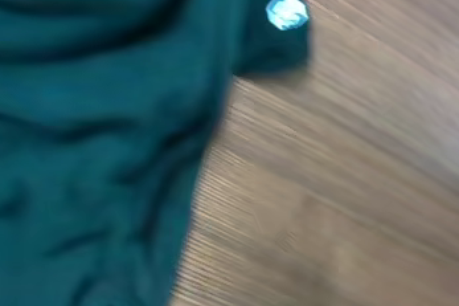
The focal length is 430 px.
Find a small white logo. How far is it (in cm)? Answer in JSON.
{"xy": [286, 8], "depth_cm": 23.9}
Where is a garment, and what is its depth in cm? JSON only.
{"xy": [9, 81], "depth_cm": 15.9}
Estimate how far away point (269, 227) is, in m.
0.261
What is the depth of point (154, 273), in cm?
22.3
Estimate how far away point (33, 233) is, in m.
0.200
